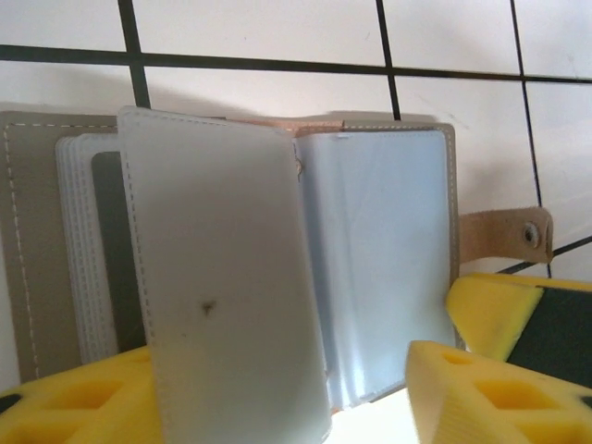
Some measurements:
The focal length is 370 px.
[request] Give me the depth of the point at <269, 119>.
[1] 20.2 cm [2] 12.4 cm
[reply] [2]
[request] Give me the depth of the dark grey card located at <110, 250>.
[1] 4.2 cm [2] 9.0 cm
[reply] [2]
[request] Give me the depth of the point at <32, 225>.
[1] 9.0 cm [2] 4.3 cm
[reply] [1]
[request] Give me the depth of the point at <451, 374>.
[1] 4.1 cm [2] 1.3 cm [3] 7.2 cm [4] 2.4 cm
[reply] [3]
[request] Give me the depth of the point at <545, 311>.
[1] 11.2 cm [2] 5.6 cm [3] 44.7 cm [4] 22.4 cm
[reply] [1]
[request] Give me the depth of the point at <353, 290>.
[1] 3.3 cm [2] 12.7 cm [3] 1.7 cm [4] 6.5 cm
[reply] [2]
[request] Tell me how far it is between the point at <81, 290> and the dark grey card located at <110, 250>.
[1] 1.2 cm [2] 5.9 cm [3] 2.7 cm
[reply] [1]
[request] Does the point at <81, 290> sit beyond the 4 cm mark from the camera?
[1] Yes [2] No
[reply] [1]
